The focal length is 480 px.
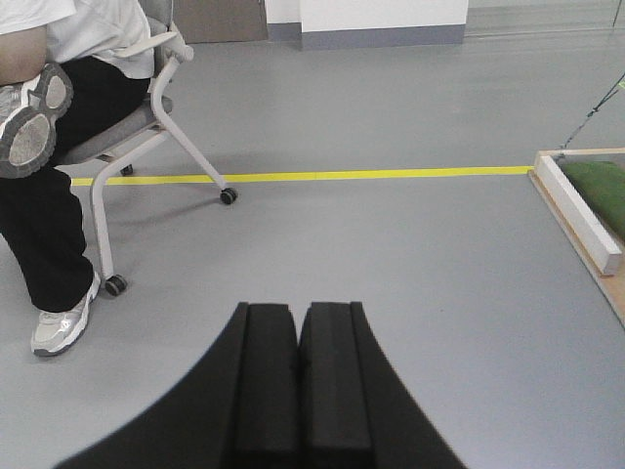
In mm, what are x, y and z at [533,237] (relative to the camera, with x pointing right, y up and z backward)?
(671, -67, -1429)

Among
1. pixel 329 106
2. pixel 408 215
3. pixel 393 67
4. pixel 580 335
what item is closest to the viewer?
pixel 580 335

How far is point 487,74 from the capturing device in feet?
8.195

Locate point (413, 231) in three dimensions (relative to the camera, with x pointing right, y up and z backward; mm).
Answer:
(337, -50, -1490)

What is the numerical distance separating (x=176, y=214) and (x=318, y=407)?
162.6cm

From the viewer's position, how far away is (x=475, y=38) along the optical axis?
2.948 meters

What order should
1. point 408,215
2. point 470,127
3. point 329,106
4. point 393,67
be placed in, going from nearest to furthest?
1. point 408,215
2. point 470,127
3. point 329,106
4. point 393,67

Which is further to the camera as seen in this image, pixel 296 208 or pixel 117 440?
pixel 296 208

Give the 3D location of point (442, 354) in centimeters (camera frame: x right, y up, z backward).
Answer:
(31.9, -31.9, -112.1)

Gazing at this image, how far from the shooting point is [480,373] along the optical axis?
1.070 m

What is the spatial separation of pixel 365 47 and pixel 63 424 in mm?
2601

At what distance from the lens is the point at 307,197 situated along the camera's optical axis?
167.9 centimetres

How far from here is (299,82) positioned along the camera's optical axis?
2590 millimetres

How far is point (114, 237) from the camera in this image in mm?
1573

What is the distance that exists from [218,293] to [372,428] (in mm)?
1282

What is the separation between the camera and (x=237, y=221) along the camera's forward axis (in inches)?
62.92

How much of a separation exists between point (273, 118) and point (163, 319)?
1.228m

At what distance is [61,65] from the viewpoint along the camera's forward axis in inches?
43.99

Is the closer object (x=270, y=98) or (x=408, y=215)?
(x=408, y=215)

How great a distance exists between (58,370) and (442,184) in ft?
4.198

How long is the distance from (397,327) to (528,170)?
2.870ft

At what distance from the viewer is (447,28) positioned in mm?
2888

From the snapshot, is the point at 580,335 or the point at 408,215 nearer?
the point at 580,335
